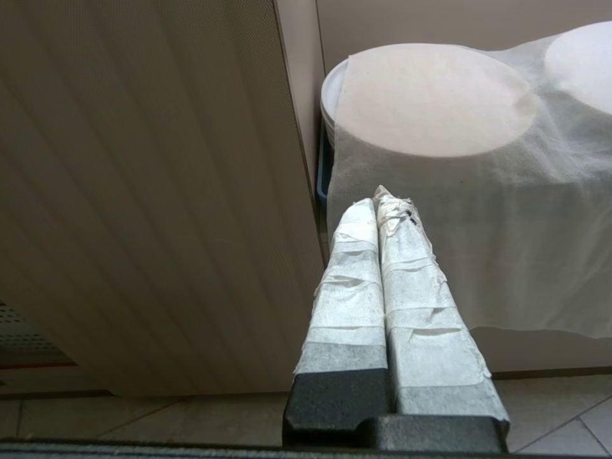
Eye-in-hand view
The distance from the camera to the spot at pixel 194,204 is 15.2 inches.
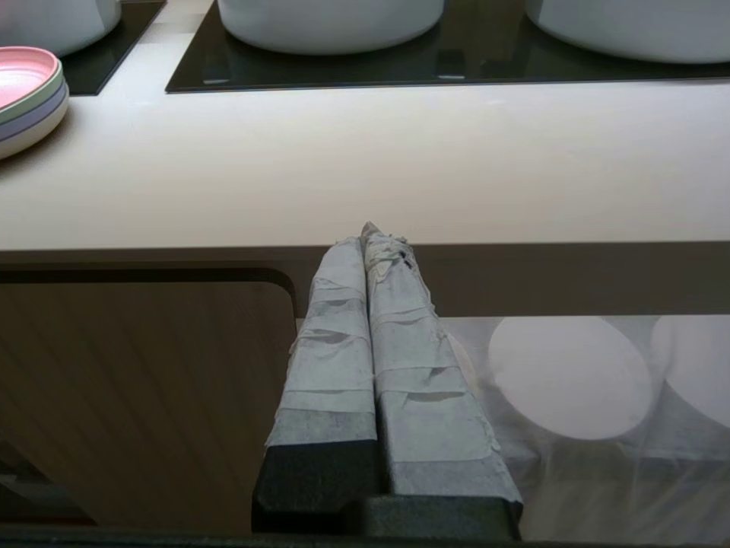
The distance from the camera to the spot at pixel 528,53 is 24.1 inches.
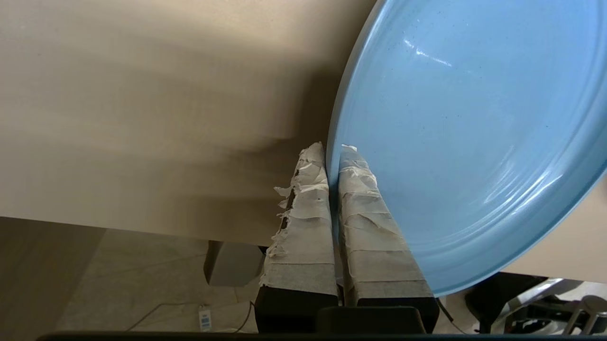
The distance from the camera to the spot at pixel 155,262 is 48.9 inches.
